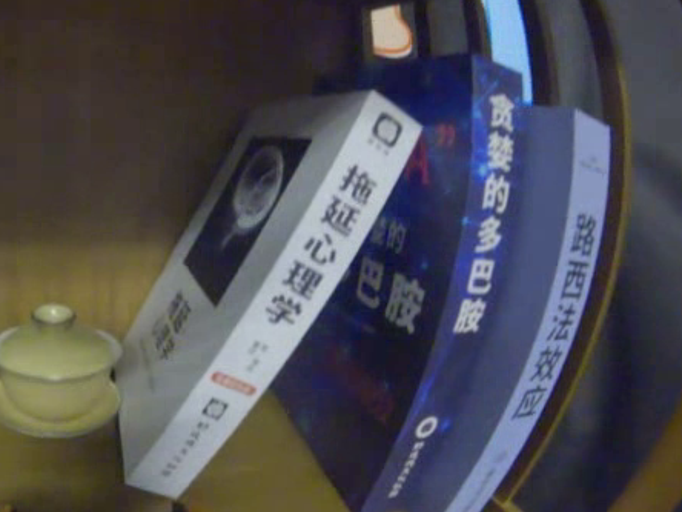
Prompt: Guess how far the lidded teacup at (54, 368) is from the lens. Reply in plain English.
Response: Maybe 9.0 inches.

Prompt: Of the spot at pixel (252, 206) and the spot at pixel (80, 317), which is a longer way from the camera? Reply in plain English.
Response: The spot at pixel (80, 317) is deeper.

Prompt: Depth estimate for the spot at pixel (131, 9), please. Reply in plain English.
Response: It's about 12.0 inches away.

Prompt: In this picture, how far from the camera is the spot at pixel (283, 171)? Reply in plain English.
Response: Its depth is about 10.2 inches.

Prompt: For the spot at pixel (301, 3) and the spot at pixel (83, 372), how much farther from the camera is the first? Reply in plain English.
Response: Around 5.6 inches, I think.

